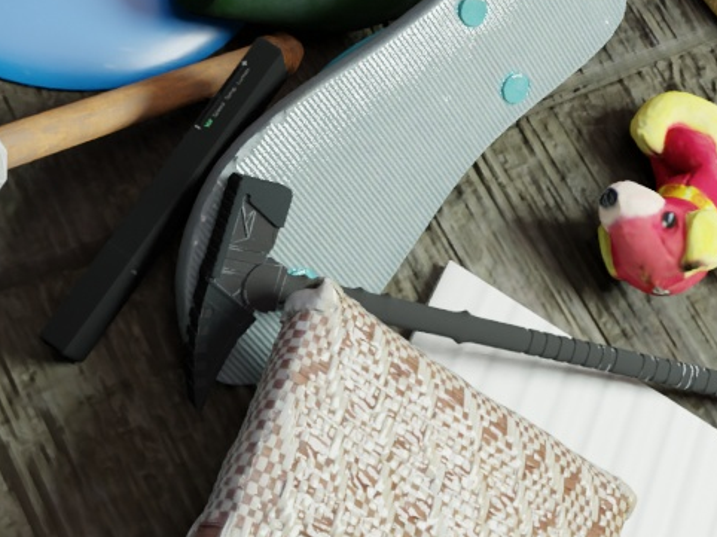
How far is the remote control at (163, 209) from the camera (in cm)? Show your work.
Edge pixels: (278, 45), (56, 354)
True size across the view ~ 15.6 cm
Apparent size = sqrt((278 - 56)**2 + (354 - 45)**2) = 380 px
Focal length ~ 1360 px
Distance from the camera = focal length * true size / apparent size = 1360 * 15.6 / 380 = 55.8 cm
